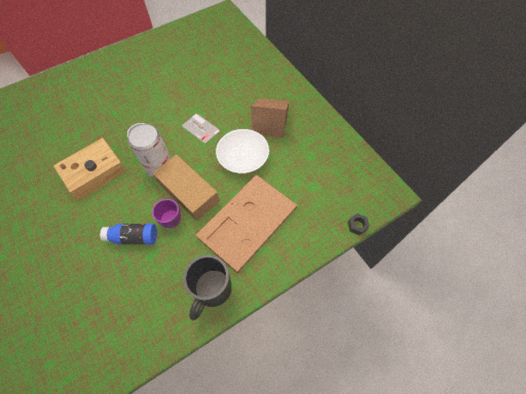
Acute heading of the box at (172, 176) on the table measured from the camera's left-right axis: 45 deg
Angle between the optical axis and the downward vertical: 27 deg
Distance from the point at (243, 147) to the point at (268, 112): 11.0 cm
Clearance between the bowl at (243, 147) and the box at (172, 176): 5.8 cm
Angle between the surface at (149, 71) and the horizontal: 0 deg
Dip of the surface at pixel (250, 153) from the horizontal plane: 2 deg
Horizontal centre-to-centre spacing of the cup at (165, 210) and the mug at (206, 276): 18.2 cm
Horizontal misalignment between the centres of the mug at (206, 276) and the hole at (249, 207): 18.6 cm
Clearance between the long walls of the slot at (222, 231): 2.7 cm
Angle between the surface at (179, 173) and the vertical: 90 deg
